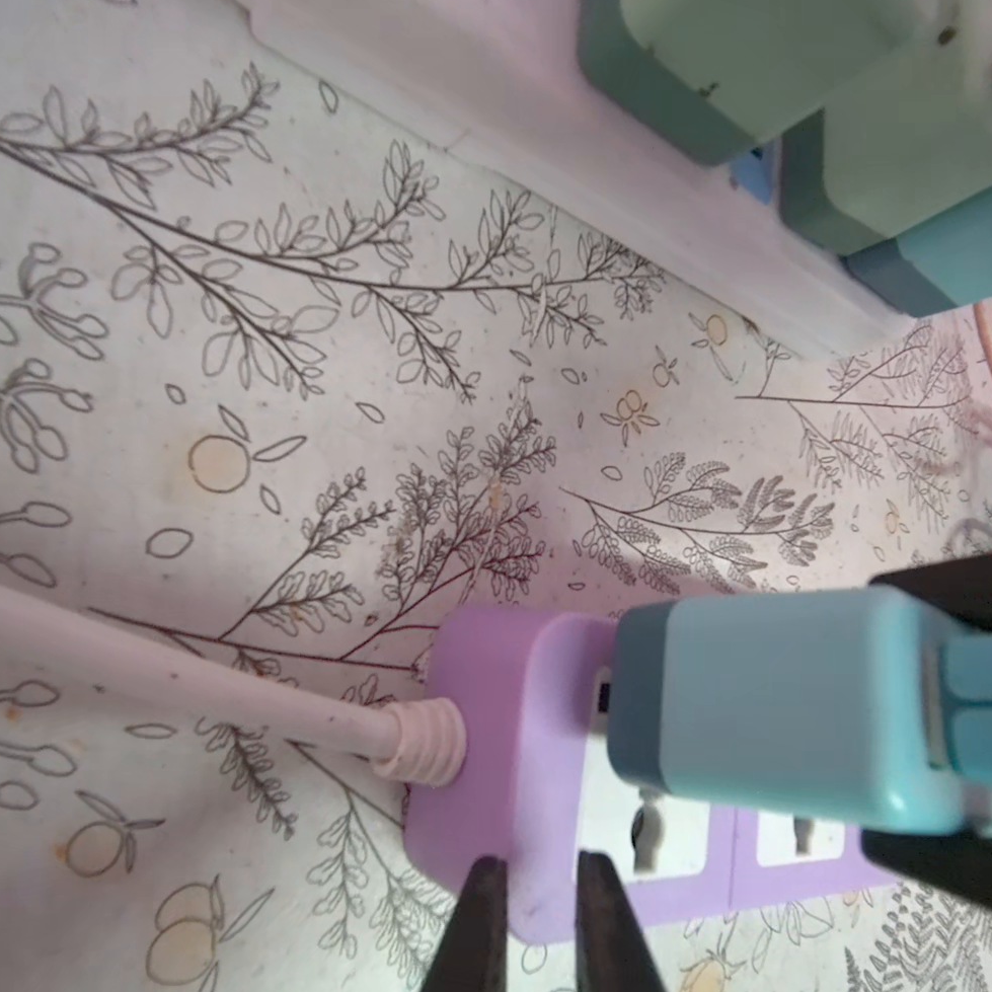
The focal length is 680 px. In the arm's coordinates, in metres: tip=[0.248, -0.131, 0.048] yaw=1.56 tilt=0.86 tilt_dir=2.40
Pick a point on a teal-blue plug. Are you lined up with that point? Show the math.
Teal-blue plug: at (780, 706)
Spot straight below the gripper: (551, 878)
Offset right in the image ≈ 0.010 m
Offset up in the image ≈ 0.025 m
Image right, in the arm's axes = (cos(yaw), sin(yaw)) = (cos(1.56), sin(1.56)) = (0.011, 1.000)
Image up, in the arm's axes = (-sin(yaw), cos(yaw)) = (-1.000, 0.011)
Move = offset right · image right + offset up · image up = 0.010 · (0.011, 1.000) + 0.025 · (-1.000, 0.011) = (-0.025, 0.010) m
Goal = tip + move = (0.248, -0.131) + (-0.025, 0.010) = (0.223, -0.121) m
Length of the move = √((-0.025)² + 0.010²) = 0.027 m
Lined up (within 0.02 m)? 0.027 ≥ 0.02, so no
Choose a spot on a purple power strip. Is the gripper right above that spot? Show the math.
Purple power strip: at (509, 706)
Spot straight below the gripper: (551, 878)
Offset right in the image ≈ -0.003 m
Offset up in the image ≈ 0.022 m
Image right, in the arm's axes = (cos(yaw), sin(yaw)) = (cos(1.56), sin(1.56)) = (0.011, 1.000)
Image up, in the arm's axes = (-sin(yaw), cos(yaw)) = (-1.000, 0.011)
Move = offset right · image right + offset up · image up = -0.003 · (0.011, 1.000) + 0.022 · (-1.000, 0.011) = (-0.022, -0.003) m
Goal = tip + move = (0.248, -0.131) + (-0.022, -0.003) = (0.226, -0.134) m
Length of the move = √((-0.022)² + (-0.003)²) = 0.022 m
Lined up (within 0.02 m)? 0.022 ≥ 0.02, so no
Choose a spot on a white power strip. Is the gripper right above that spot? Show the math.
White power strip: at (422, 73)
Spot straight below the gripper: (551, 878)
Offset right in the image ≈ -0.014 m
Offset up in the image ≈ 0.119 m
Image right, in the arm's axes = (cos(yaw), sin(yaw)) = (cos(1.56), sin(1.56)) = (0.011, 1.000)
Image up, in the arm's axes = (-sin(yaw), cos(yaw)) = (-1.000, 0.011)
Move = offset right · image right + offset up · image up = -0.014 · (0.011, 1.000) + 0.119 · (-1.000, 0.011) = (-0.119, -0.013) m
Goal = tip + move = (0.248, -0.131) + (-0.119, -0.013) = (0.129, -0.144) m
Length of the move = √((-0.119)² + (-0.013)²) = 0.120 m
Lined up (within 0.02 m)? 0.120 ≥ 0.02, so no
